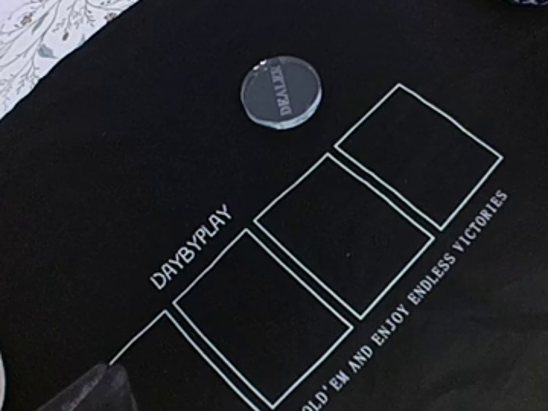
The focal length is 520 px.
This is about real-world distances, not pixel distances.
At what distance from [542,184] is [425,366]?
14.5cm

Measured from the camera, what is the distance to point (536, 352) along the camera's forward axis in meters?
0.278

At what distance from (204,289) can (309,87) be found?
163 millimetres

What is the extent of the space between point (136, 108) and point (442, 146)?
0.237 meters

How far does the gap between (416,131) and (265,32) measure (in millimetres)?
152

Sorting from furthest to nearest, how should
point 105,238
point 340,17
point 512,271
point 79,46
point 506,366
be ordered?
point 79,46, point 340,17, point 105,238, point 512,271, point 506,366

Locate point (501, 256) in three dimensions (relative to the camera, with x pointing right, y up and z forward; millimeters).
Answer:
(142, -35, 306)

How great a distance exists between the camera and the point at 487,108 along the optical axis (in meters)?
0.346

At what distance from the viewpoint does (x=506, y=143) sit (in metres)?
0.333

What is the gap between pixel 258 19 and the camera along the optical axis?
41.6 centimetres

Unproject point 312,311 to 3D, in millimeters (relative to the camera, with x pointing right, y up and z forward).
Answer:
(23, -65, 316)

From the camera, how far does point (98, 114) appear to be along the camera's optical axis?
1.332 ft

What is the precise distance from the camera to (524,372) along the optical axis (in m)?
0.276

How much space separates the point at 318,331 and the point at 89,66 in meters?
0.298

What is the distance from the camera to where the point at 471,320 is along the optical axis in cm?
29.5

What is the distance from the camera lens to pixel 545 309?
287mm

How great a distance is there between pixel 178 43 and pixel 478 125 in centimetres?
25.2

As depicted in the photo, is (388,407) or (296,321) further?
(296,321)

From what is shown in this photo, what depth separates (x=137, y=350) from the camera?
12.84 inches

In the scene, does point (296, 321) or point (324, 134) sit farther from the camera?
point (324, 134)

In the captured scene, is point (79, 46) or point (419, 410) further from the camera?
point (79, 46)

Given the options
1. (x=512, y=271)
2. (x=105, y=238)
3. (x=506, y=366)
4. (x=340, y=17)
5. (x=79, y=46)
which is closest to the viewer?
(x=506, y=366)

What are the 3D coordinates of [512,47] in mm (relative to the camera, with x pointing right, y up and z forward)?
(185, 121, 361)
